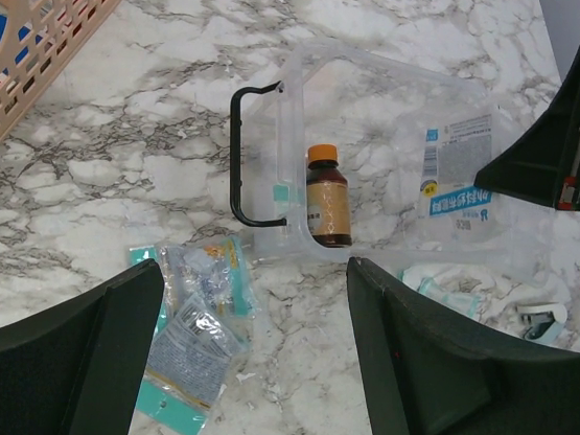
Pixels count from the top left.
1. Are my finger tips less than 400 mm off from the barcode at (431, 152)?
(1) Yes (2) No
1
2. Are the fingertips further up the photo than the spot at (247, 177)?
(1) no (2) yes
1
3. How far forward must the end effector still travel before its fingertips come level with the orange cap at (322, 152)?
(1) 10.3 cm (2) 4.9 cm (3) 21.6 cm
3
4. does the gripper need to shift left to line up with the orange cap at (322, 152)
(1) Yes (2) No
2
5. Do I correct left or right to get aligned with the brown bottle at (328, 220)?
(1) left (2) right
2
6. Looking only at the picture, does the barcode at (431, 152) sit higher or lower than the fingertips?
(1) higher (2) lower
1
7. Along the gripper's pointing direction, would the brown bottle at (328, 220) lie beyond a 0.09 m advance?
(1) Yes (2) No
1
